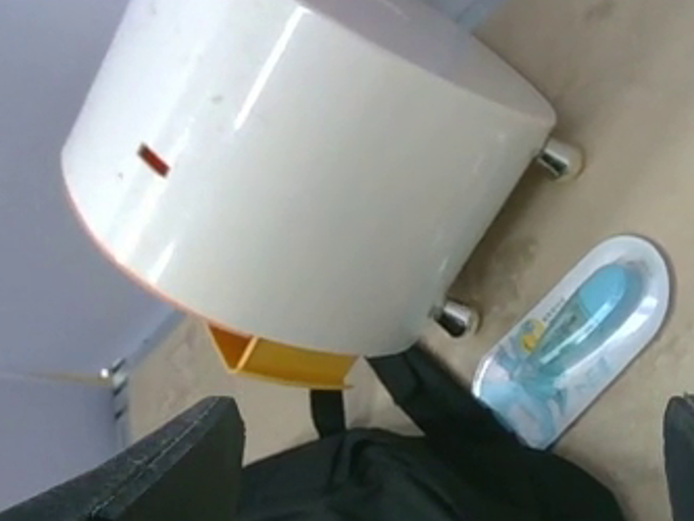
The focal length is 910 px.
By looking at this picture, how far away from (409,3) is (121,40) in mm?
189

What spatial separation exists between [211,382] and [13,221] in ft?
0.743

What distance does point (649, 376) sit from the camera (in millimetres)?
481

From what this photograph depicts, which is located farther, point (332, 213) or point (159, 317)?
point (159, 317)

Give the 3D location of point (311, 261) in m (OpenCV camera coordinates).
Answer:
(-0.016, 0.001, 0.469)

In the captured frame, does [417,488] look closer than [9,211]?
Yes

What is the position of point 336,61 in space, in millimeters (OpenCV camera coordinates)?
(-3, -90, 425)

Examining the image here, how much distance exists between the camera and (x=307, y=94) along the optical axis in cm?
43.2

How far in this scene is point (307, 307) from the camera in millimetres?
481

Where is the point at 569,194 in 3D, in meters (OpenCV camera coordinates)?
(0.139, -0.040, 0.554)

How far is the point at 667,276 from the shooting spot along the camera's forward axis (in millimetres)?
480

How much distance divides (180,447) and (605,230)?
444mm

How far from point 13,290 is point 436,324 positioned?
486 mm

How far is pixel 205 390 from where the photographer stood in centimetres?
89.5

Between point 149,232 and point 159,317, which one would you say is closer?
point 149,232

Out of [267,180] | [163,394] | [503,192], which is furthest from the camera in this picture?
[163,394]

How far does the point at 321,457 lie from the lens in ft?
1.946

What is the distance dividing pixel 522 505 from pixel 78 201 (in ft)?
0.924

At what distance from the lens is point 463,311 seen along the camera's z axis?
1.933 ft

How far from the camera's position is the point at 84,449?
1090 millimetres

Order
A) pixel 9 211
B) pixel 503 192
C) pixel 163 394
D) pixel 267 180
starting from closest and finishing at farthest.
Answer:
1. pixel 267 180
2. pixel 503 192
3. pixel 9 211
4. pixel 163 394

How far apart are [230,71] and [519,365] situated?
248 millimetres

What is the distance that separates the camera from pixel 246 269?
0.465m
